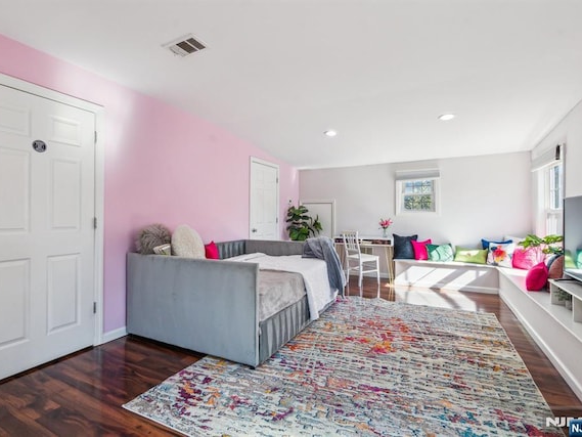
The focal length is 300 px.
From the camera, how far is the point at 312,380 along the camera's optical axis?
1988 mm

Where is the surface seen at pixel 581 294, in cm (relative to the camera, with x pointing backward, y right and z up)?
(-201, 190, -50)

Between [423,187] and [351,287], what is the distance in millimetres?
2234

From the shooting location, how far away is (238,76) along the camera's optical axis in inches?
103

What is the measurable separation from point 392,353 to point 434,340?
1.73 feet

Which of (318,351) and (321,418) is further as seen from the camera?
(318,351)

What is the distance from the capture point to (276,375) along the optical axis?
204 cm

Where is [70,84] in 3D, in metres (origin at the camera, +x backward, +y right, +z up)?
(-2.29, -1.76, 1.06)

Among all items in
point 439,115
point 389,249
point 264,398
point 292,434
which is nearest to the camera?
point 292,434

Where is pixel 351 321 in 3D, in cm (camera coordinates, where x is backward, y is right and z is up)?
(-312, 62, -108)

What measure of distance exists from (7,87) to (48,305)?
1.57 m

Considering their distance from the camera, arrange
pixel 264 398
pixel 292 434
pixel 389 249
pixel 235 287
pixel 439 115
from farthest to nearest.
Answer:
pixel 389 249 > pixel 439 115 > pixel 235 287 > pixel 264 398 > pixel 292 434

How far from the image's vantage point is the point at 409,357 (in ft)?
7.63

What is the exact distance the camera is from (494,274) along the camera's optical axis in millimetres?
4411

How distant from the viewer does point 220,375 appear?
204cm

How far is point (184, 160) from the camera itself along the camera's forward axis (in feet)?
11.1

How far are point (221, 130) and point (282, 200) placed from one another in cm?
203

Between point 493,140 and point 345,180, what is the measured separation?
2.44 meters

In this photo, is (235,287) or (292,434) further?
(235,287)

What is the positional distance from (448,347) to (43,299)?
321cm

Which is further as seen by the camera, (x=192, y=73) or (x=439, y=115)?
(x=439, y=115)

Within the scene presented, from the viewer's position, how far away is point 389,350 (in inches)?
96.4

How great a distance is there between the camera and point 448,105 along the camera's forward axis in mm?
3236
